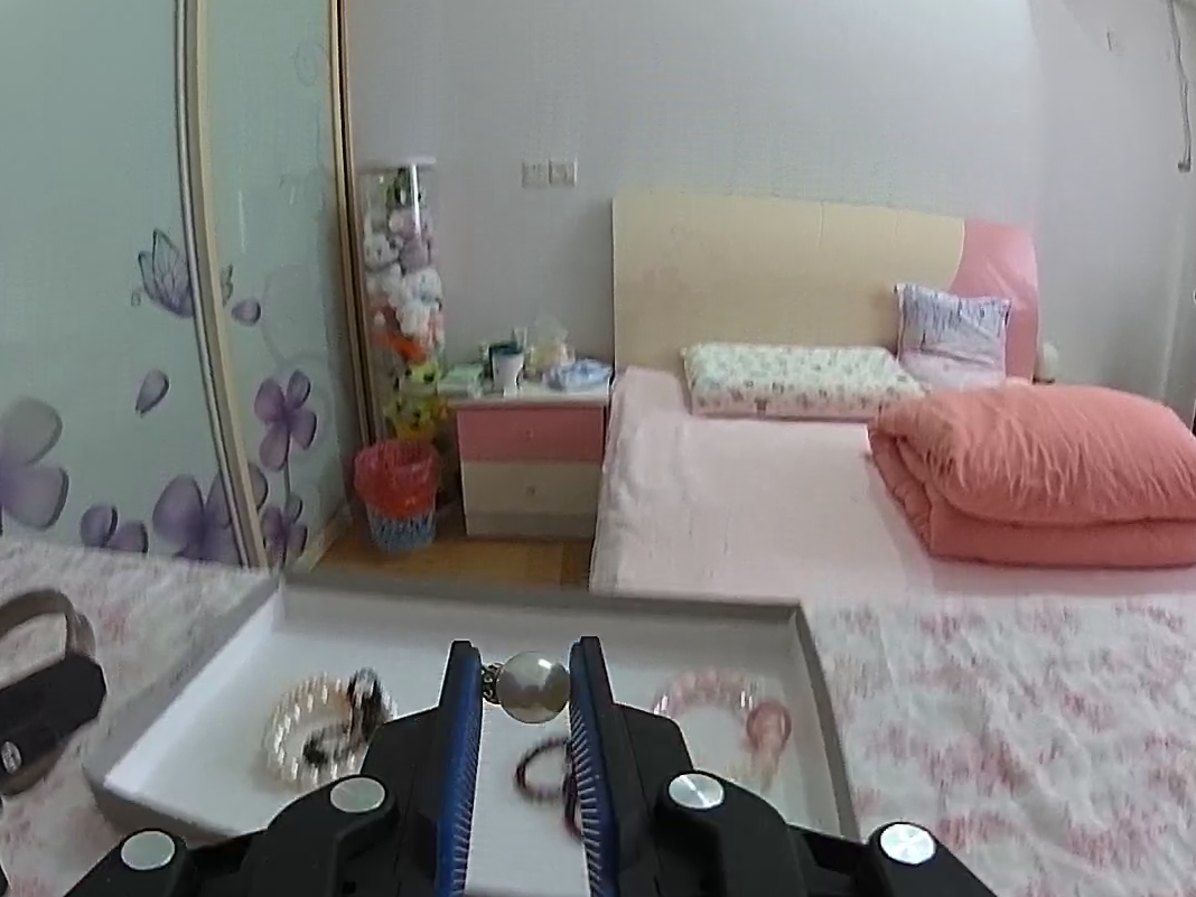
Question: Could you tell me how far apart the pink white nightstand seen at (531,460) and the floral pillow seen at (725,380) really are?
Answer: 61.8 cm

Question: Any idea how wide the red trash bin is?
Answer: 23.6 cm

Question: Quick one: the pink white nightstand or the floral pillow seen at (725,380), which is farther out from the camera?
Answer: The pink white nightstand

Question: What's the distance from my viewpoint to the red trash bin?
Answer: 201.8 cm

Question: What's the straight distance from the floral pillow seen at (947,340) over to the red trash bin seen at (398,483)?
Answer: 175.1 cm

